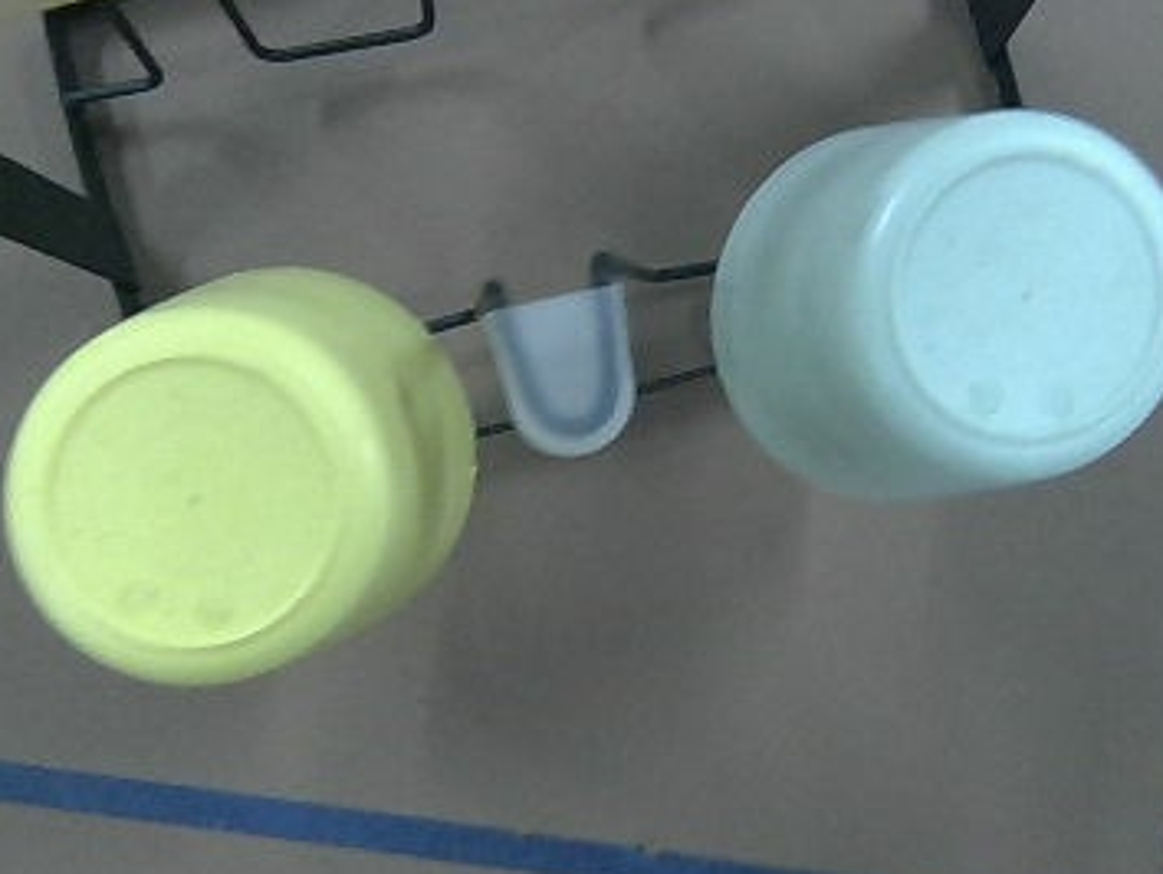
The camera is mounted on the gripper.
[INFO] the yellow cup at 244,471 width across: 56 millimetres
